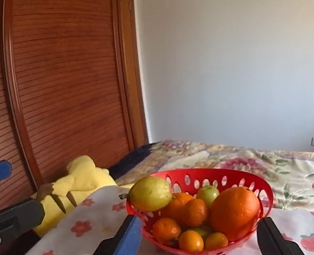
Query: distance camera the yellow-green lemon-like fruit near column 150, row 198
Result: 34 cm
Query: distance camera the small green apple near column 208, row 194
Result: 39 cm
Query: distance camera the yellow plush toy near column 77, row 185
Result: 74 cm
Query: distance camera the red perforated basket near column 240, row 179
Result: 40 cm
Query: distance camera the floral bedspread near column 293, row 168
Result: 100 cm
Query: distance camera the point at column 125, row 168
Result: 121 cm
